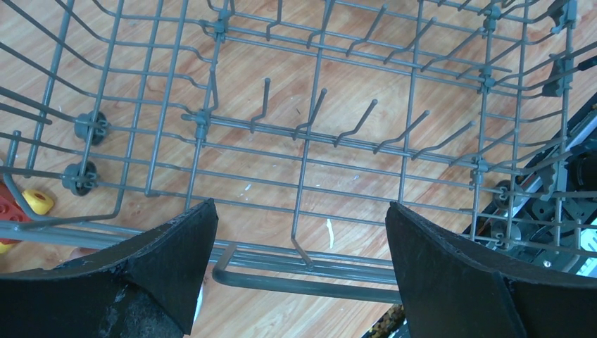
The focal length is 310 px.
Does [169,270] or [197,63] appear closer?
[169,270]

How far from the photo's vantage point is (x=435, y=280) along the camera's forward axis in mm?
95

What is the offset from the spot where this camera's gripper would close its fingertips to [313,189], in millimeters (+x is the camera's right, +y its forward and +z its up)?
(12, 197, -3)

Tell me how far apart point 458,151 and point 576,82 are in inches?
8.03

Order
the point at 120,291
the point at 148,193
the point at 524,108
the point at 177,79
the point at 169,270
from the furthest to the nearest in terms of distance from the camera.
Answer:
the point at 524,108 → the point at 177,79 → the point at 148,193 → the point at 169,270 → the point at 120,291

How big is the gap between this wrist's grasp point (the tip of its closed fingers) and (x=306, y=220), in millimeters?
199

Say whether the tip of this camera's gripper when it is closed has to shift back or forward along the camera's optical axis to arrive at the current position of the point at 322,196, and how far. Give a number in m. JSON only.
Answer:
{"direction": "forward", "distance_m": 0.201}

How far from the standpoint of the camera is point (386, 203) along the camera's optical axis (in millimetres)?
358

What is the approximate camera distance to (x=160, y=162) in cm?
33.3

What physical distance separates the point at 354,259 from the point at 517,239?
197mm

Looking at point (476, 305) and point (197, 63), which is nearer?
point (476, 305)

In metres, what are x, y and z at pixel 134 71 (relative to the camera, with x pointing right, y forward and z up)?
(-0.188, 0.333, 0.111)

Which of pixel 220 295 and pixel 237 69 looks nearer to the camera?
pixel 220 295

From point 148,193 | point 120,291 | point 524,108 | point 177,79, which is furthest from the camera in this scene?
point 524,108

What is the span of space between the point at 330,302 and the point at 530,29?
0.444m

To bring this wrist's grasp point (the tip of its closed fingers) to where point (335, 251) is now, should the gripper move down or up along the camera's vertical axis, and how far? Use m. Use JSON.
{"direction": "down", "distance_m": 0.072}

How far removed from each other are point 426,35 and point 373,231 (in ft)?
0.847

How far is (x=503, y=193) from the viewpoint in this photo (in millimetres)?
367

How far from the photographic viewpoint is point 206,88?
344 mm

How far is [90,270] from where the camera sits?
0.215ft

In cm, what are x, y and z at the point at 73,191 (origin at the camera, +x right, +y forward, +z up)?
(-23.4, 30.5, -2.0)

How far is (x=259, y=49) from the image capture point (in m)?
0.360

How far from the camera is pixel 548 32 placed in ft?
1.349

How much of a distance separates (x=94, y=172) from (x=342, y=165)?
10.57 inches

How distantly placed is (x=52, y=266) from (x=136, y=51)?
0.808ft

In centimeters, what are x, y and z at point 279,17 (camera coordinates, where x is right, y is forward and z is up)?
(-2.9, 35.7, 18.2)

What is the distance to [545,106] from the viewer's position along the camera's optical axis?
398 mm
